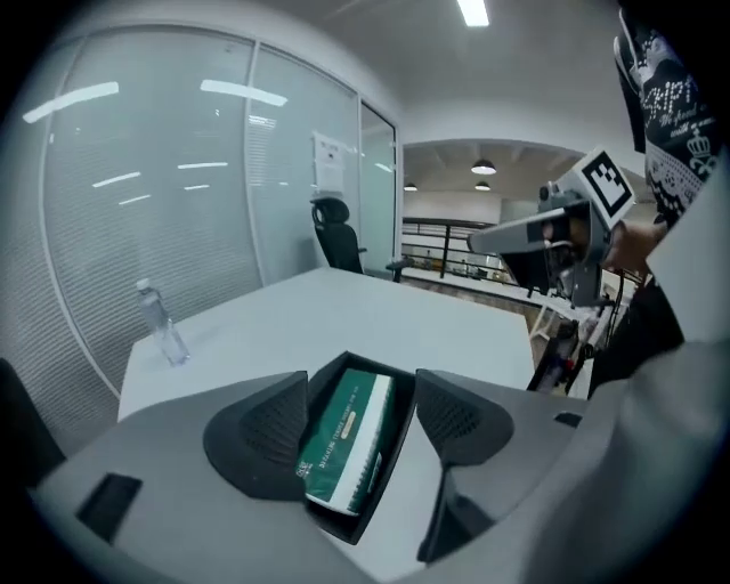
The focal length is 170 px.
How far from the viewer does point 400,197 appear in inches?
88.76

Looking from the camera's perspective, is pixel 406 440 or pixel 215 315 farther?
pixel 215 315

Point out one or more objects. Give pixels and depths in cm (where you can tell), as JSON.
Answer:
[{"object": "pack", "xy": [349, 439], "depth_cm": 14.3}, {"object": "black office chair", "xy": [337, 234], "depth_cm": 94.9}, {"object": "holder", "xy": [392, 456]}, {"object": "water bottle", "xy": [159, 324]}]

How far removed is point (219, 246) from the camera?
732mm

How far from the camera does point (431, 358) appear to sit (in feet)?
1.15

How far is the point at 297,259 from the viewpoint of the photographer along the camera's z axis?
1.18 m

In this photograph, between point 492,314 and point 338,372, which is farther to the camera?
point 492,314

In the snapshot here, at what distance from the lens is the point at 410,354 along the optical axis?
14.50 inches

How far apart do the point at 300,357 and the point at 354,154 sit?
1737 mm

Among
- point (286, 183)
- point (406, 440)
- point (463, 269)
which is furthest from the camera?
point (463, 269)

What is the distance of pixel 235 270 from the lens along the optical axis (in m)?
0.83

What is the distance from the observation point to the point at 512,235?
131 mm

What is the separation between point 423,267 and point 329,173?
2703 millimetres

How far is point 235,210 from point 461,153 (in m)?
5.22

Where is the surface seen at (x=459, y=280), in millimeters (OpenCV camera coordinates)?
(1578, -167, 2580)

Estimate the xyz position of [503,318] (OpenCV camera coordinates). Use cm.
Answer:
(45.6, 9.2, 45.9)

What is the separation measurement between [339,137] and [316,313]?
1508 millimetres

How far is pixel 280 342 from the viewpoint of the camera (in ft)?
1.34
